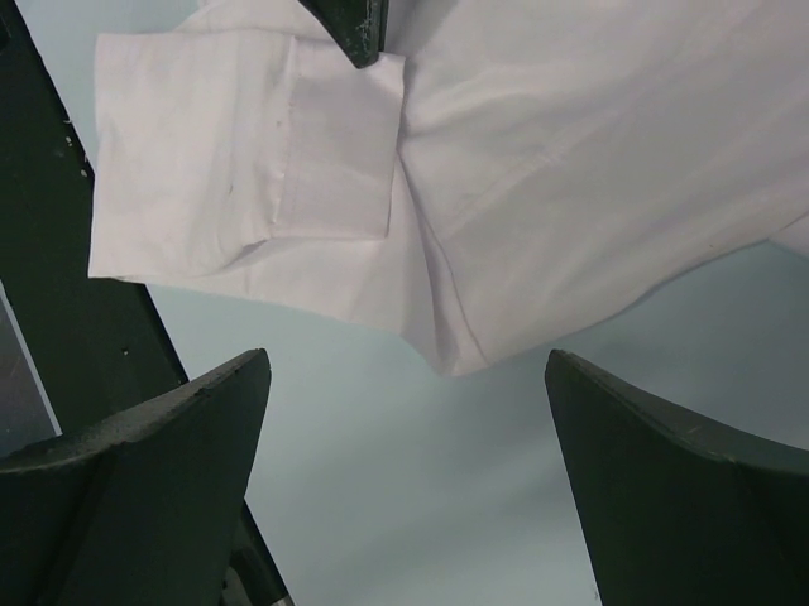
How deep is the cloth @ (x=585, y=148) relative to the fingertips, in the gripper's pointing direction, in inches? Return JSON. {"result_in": 4.0}
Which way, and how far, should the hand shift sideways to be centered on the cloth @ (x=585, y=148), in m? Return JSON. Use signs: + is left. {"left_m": -0.075}
